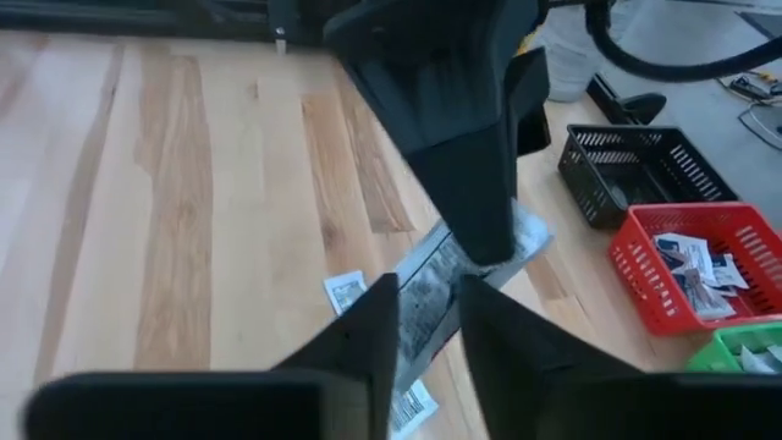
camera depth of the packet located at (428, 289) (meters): 0.110
